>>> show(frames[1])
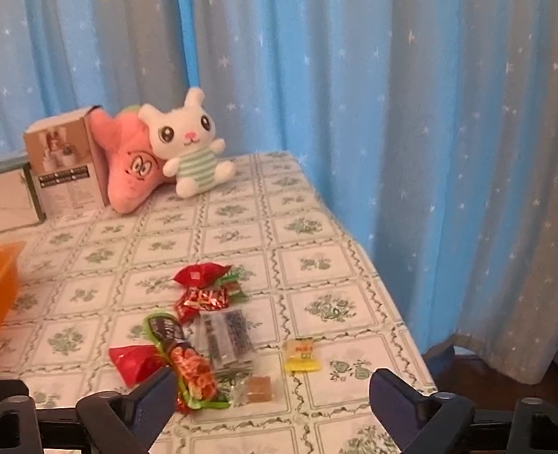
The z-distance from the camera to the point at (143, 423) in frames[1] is 4 inches.
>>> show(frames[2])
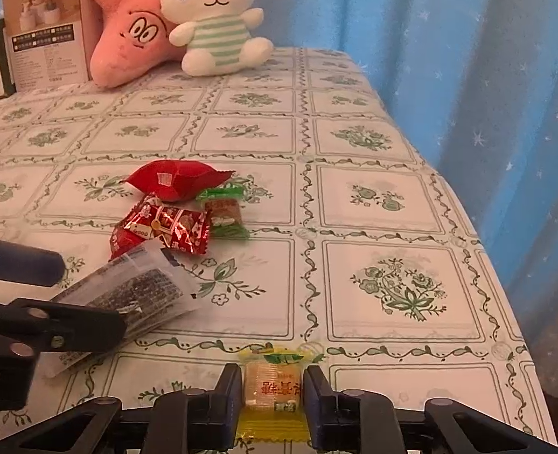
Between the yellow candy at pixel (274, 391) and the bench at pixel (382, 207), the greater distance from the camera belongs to the bench.
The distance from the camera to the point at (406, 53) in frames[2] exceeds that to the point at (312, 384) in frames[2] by 22 inches.
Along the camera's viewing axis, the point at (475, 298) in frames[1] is 44 inches out.
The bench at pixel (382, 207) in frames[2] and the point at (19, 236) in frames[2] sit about 10 inches from each other.
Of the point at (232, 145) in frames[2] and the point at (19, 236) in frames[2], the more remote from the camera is the point at (232, 145) in frames[2].
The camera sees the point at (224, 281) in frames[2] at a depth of 8 inches.
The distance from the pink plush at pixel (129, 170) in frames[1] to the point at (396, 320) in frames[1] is 21 inches.
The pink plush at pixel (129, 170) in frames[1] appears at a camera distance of 27 inches.
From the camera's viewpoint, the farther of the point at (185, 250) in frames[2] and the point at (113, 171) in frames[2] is the point at (113, 171) in frames[2].
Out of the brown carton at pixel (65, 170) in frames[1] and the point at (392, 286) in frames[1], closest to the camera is the brown carton at pixel (65, 170) in frames[1].
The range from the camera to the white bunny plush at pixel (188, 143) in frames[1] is 27 inches.
